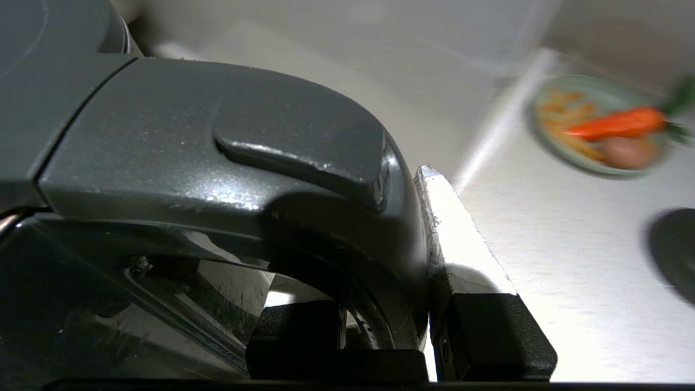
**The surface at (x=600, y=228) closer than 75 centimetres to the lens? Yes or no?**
yes

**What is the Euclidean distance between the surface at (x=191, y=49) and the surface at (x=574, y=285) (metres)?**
0.602 metres

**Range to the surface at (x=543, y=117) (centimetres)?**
52.1 centimetres

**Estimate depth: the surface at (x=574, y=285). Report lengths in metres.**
0.401 metres

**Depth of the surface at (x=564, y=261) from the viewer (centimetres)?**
41.7 centimetres

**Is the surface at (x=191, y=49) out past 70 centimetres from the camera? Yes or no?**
no

